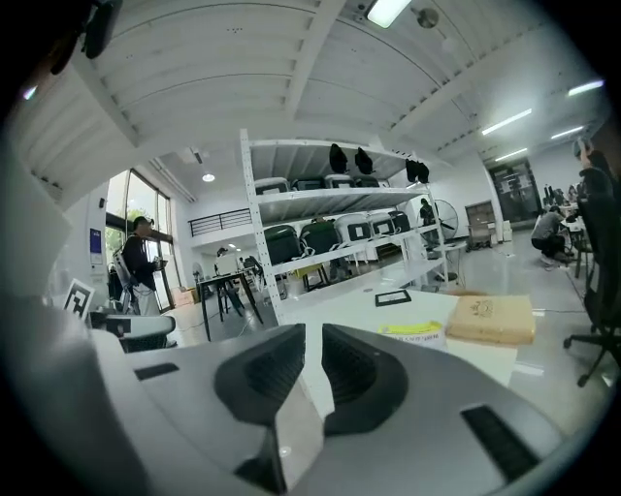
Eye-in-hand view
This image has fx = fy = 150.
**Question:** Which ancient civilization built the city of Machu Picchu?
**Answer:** Machu Picchu was built by the Inca civilization in the 15th century.

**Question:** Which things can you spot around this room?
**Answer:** I can see a white shelving rack holding cases, a tan package on a white table, a black office chair, a large fan, ceiling lights, tall windows and several people.

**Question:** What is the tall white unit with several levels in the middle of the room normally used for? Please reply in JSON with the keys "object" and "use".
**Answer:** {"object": "shelving rack", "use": "storing and organizing items"}

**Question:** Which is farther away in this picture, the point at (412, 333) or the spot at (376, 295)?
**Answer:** The spot at (376, 295), by depth.

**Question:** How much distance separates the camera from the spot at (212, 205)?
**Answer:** Looks like 537.8 centimeters.

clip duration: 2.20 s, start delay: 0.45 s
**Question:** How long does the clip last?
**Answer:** The clip lasts 2.20 seconds.

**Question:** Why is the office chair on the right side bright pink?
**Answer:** It's not pink; it's black.

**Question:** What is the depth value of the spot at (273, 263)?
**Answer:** Close to 96.7 centimeters.

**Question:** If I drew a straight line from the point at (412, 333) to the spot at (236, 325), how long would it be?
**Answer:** ~210.8 centimeters

